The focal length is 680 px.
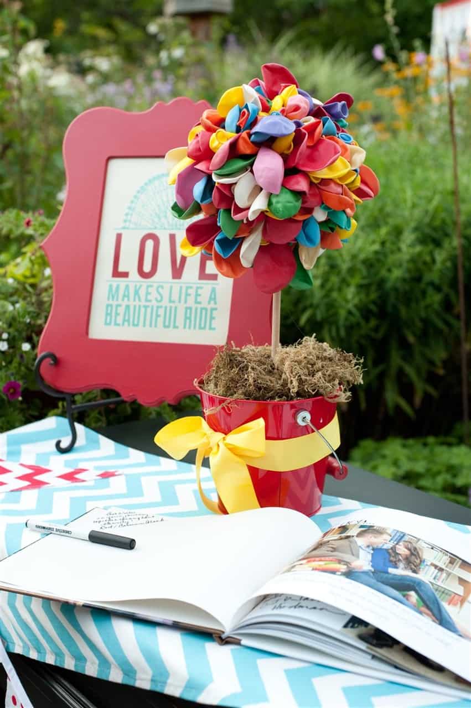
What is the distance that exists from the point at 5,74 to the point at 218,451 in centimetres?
238

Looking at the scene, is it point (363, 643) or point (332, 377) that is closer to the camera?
point (363, 643)

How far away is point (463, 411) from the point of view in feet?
7.59

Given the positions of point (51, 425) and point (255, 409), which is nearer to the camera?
point (255, 409)

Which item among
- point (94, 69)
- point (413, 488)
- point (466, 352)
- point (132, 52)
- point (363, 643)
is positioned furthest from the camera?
point (132, 52)

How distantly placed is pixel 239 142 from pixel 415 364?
1.36 meters

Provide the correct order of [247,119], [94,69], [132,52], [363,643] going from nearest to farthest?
[363,643] < [247,119] < [94,69] < [132,52]

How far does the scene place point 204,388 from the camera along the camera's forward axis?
3.20ft

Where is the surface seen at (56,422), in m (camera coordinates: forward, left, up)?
(1.35, 0.36, -0.14)

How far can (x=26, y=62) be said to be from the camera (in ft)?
10.9

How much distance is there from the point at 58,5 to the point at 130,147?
13.2 meters

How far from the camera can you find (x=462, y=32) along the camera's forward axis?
3.10 m

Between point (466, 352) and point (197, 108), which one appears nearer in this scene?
point (197, 108)

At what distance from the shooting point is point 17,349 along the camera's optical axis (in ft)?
4.97

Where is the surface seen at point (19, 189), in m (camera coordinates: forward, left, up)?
(2.85, 0.90, 0.69)

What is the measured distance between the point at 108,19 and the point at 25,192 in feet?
35.7

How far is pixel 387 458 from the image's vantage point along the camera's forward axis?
1899 millimetres

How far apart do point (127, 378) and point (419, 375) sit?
115 centimetres

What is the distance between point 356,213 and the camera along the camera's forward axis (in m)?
2.12

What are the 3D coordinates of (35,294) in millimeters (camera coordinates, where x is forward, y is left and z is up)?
(1616, 473, 141)

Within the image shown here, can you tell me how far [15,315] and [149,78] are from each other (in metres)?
2.99

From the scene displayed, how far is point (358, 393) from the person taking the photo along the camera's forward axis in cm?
204

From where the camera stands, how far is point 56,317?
4.22 feet
